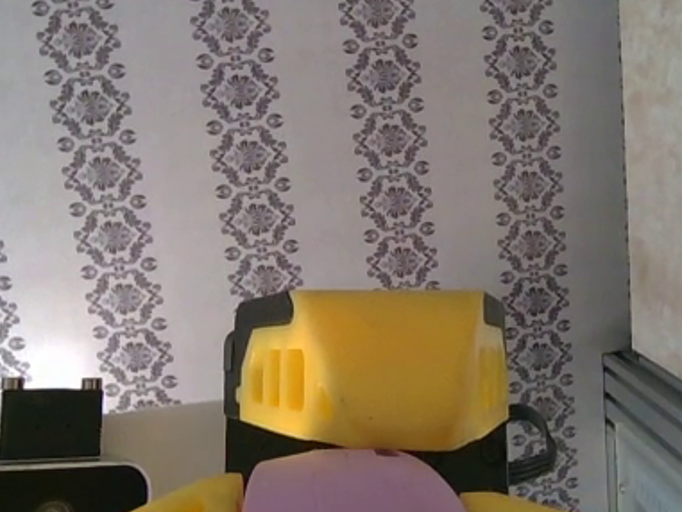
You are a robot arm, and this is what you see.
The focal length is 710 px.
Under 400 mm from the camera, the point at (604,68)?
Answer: No
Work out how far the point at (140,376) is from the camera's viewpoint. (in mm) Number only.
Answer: 702
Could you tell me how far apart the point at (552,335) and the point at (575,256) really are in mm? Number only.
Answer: 85
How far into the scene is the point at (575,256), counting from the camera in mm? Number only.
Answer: 712
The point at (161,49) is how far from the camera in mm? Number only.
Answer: 648
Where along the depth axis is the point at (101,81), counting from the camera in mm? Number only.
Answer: 649
